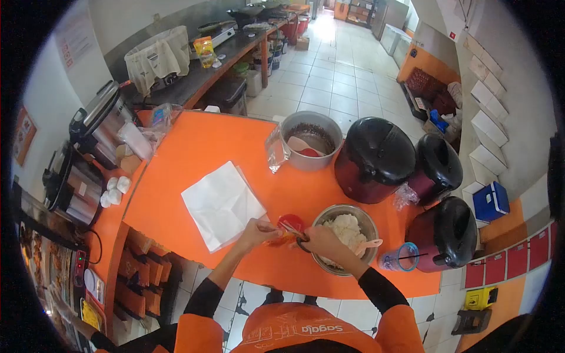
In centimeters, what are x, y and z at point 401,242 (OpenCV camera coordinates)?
(47.1, 26.4, 59.3)

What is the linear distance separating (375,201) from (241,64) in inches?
88.21

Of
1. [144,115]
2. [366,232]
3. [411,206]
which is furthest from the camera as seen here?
[144,115]

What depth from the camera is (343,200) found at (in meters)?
0.716

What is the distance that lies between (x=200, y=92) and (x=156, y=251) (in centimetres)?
111.7

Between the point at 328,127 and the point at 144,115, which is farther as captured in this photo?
the point at 144,115

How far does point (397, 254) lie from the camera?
1.438ft

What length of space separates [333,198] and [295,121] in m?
0.355

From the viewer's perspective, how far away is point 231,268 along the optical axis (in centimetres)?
37.7

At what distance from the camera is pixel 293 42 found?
9.375ft

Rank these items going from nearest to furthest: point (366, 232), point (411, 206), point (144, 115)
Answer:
1. point (366, 232)
2. point (411, 206)
3. point (144, 115)

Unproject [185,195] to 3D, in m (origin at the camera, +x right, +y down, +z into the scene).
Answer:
(-0.403, 0.071, 0.637)

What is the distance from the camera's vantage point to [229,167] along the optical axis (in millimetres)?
700

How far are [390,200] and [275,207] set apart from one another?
49.2cm

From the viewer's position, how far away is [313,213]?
70.9 centimetres

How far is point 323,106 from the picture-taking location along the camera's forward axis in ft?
7.427

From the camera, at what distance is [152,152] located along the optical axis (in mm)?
681

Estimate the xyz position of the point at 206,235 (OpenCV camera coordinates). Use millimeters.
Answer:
(-283, 205, 572)

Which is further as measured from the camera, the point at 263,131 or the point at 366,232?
the point at 263,131

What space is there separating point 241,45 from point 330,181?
1.688 m

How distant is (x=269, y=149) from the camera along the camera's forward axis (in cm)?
69.3

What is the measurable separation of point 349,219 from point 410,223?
1.378 ft

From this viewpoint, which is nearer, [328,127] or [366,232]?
[366,232]
